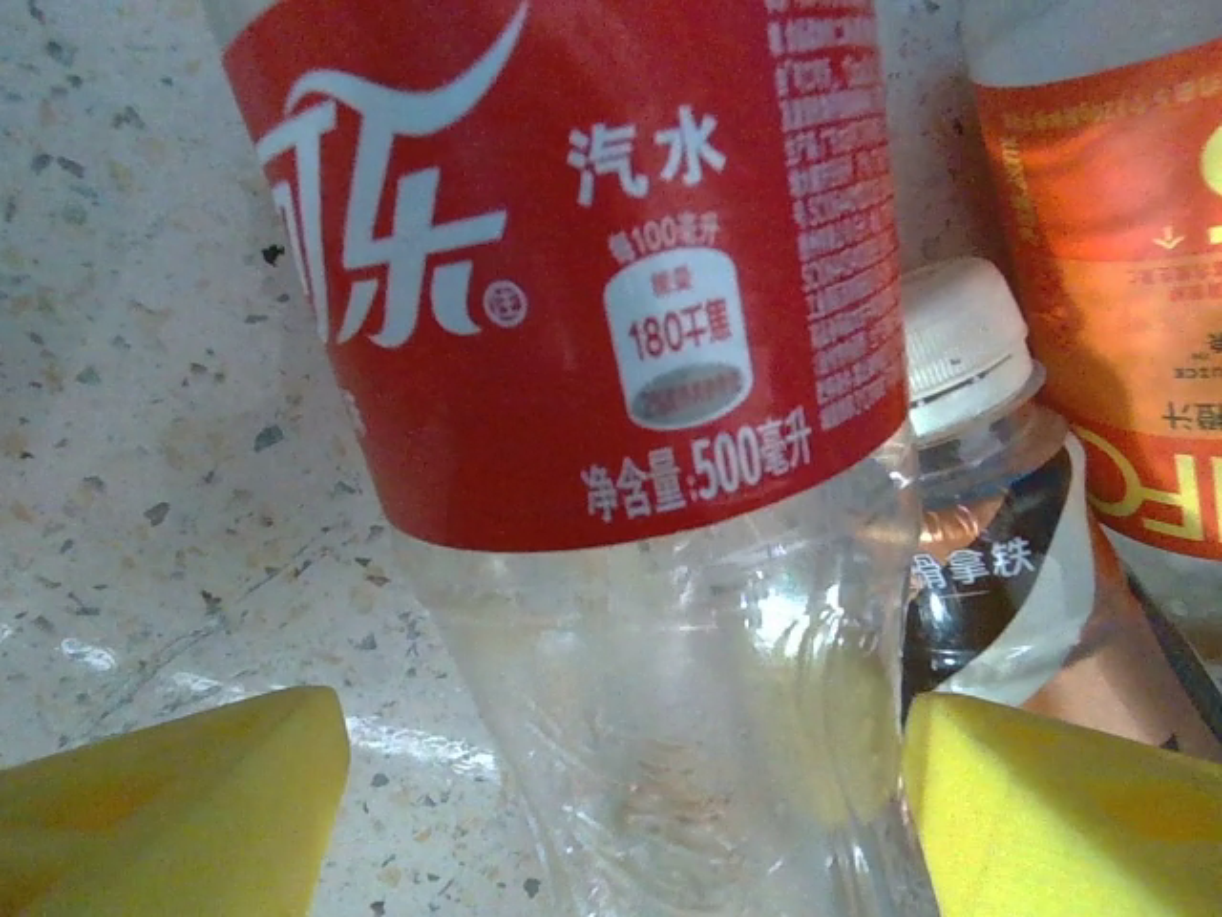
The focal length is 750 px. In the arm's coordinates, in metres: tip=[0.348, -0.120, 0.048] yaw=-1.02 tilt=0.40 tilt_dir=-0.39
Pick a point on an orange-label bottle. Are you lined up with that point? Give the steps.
Orange-label bottle: at (1104, 161)
Spot straight below the gripper: (550, 607)
Error right in the image: about 0.058 m
Error up in the image: about 0.069 m
Image right, in the arm's axes = (cos(yaw), sin(yaw)) = (cos(-1.02), sin(-1.02)) = (0.523, -0.852)
Image up, in the arm's axes = (-sin(yaw), cos(yaw)) = (0.852, 0.523)
Move = error right * image right + error up * image up = 0.058 * (0.523, -0.852) + 0.069 * (0.852, 0.523) = (0.089, -0.013) m
Goal = tip + move = (0.348, -0.120) + (0.089, -0.013) = (0.437, -0.133) m
Length of the move = sqrt(0.089^2 + (-0.013)^2) = 0.090 m
Lined up (within 0.02 m)? 0.090 >= 0.02, so no
